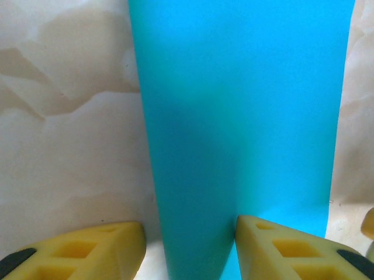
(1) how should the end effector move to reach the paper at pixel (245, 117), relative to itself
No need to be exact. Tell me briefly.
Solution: About 2 cm right, 4 cm up and 1 cm forward.
